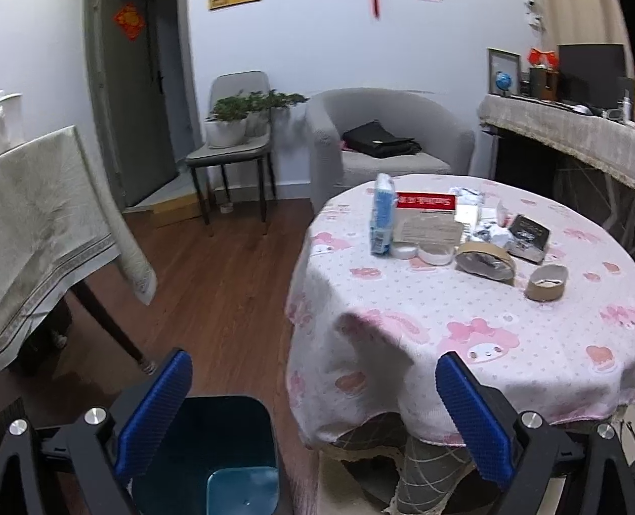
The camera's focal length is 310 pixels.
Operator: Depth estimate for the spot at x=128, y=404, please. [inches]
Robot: Approximately 2.9 inches.
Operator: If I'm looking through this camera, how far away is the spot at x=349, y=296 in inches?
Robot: Approximately 10.7 inches.
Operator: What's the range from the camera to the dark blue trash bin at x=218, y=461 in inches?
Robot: Approximately 21.9 inches.
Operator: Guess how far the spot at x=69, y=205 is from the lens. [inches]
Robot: Approximately 17.1 inches.
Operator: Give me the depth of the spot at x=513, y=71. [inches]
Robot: Approximately 53.8 inches.
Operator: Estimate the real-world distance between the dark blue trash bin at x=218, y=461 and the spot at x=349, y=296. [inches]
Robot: Approximately 22.1 inches.
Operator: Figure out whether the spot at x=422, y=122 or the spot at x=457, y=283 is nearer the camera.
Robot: The spot at x=457, y=283.
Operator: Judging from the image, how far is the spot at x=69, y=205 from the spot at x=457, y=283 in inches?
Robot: Approximately 24.6 inches.
